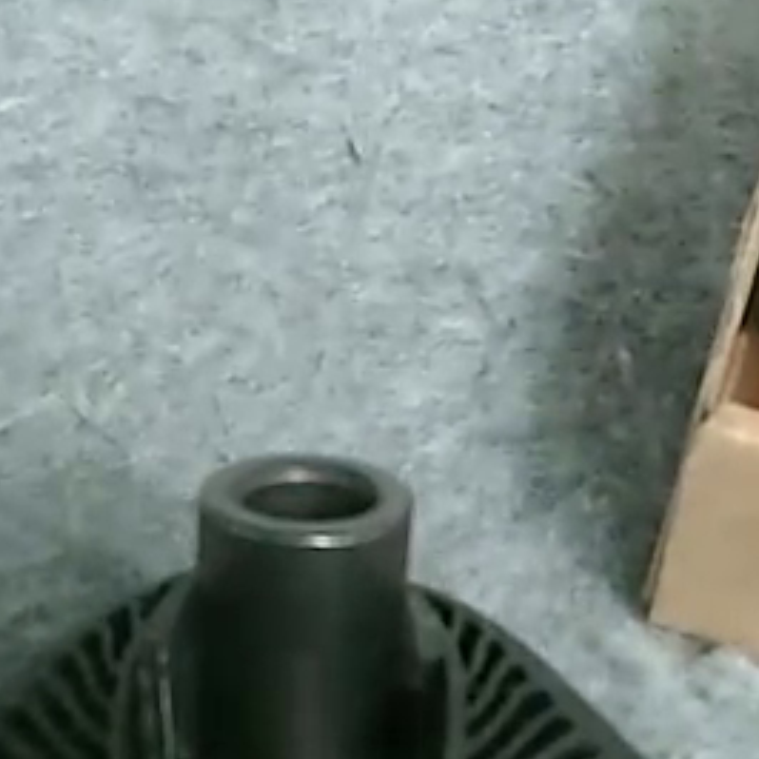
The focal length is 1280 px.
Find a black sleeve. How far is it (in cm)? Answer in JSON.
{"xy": [295, 714], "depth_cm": 11.4}
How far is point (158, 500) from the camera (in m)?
0.21
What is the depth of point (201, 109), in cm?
26.1
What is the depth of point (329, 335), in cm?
22.3
